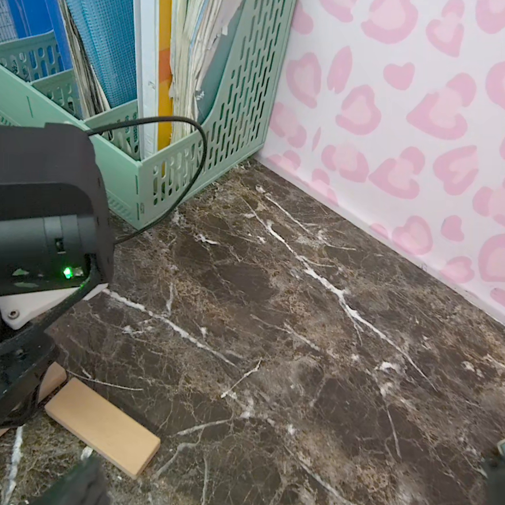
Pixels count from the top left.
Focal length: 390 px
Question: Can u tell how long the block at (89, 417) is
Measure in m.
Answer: It's about 0.090 m long.

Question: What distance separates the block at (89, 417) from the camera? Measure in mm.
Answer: Its depth is about 306 mm.

